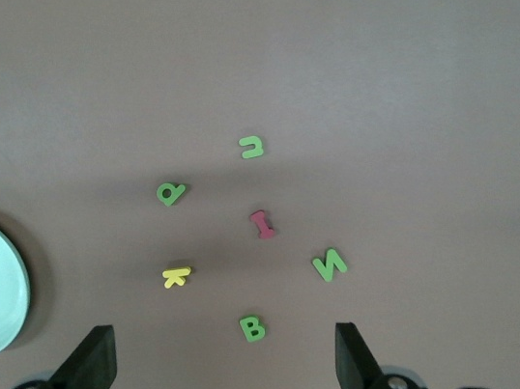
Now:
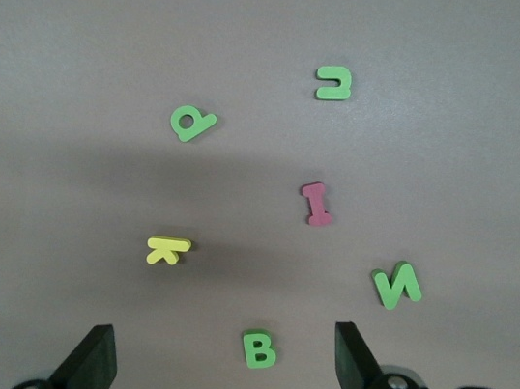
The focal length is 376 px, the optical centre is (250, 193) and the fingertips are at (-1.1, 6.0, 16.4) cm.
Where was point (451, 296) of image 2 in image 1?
[368, 263]
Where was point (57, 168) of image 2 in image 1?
[94, 241]
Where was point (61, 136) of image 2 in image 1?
[92, 220]
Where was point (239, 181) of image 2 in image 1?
[209, 222]
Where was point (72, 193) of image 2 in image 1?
[108, 254]
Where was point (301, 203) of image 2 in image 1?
[252, 226]
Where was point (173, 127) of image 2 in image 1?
[159, 199]
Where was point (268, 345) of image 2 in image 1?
[257, 324]
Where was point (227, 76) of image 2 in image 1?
[185, 158]
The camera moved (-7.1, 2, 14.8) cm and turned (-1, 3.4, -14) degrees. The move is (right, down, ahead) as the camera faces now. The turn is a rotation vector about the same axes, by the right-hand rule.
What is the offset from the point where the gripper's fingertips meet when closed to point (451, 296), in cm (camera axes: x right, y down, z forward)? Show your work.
In image 1: (368, 263)
Lens distortion: small
With the camera's turn undone = (368, 263) rotated by (1, -3.4, 14) degrees = (325, 279)
Parallax in x = 325 - 451 = -126 px
Pixels from centre = 325 - 250 = 75 px
Depth = (focal length * move right - pixels from centre * move ahead) / parallax = (376 * (-7.1) - 75 * 14.8) / (-126) = (-2669.6 - 1110) / (-126) = -3779.6 / (-126) = 30.0 cm
Right of the camera ≈ 16.3 cm
Down from the camera ≈ 8.3 cm
From the fingertips = (right, down, depth) - fingertips = (16.3, 8.3, 30.0) - (-1.1, 6.0, 16.4) = (17.4, 2.3, 13.6) cm
Is that point where the fingertips would close? no
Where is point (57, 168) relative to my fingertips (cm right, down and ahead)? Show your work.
In image 1: (94, 241)
Lens distortion: small
With the camera's turn undone = (94, 241) rotated by (1, -3.4, 14) degrees = (61, 193)
Parallax in y = 193 - 168 = 25 px
Pixels from centre = 193 - 193 = 0 px
Depth = (focal length * move down - pixels from centre * move ahead) / parallax = (376 * 2 - 0 * 14.8) / 25 = (752 - 0) / 25 = 752 / 25 = 30.1 cm
Right of the camera = (x - centre x) * depth / focal length = (57 - 250) * 30.1 / 376 = -15.5 cm
Down from the camera = (y - centre y) * depth / focal length = (168 - 193) * 30.1 / 376 = -2.0 cm
From the fingertips = (right, down, depth) - fingertips = (-15.5, -2.0, 30.1) - (-1.1, 6.0, 16.4) = (-14.4, -8.0, 13.7) cm
Is that point where the fingertips would close? no
